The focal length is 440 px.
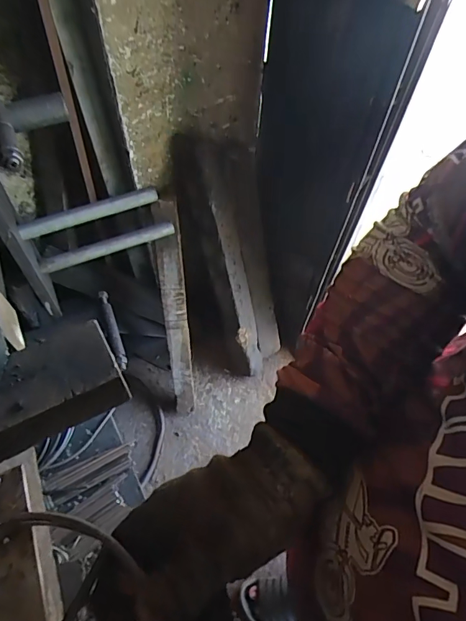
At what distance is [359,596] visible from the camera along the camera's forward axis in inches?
9.53

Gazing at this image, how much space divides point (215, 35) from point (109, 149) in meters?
0.295

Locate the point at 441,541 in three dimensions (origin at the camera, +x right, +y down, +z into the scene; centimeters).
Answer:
(10.0, 11.0, 21.0)

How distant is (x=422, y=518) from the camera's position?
8.80 inches

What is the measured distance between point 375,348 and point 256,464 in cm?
10.8

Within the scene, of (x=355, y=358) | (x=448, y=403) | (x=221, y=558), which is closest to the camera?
(x=221, y=558)

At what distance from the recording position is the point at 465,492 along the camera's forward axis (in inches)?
8.63

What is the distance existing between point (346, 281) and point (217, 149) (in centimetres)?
65.6

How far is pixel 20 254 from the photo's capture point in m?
0.657

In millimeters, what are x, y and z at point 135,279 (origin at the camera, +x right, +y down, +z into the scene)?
(-273, -88, 1227)

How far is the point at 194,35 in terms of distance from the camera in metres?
0.745

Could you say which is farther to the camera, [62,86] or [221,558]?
[62,86]

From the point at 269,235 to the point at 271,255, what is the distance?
0.067 metres

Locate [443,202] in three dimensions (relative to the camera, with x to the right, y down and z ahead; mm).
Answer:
(133, -68, 276)

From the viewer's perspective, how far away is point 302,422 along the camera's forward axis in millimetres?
307

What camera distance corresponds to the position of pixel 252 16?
768 millimetres

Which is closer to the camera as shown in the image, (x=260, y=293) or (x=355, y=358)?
(x=355, y=358)

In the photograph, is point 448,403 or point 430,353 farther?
point 430,353

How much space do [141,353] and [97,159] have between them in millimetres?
616

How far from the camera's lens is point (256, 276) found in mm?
1205

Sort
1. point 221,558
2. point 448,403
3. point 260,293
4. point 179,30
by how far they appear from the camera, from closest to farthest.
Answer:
1. point 221,558
2. point 448,403
3. point 179,30
4. point 260,293

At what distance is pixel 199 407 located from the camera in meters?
1.288

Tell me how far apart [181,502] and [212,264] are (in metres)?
0.842
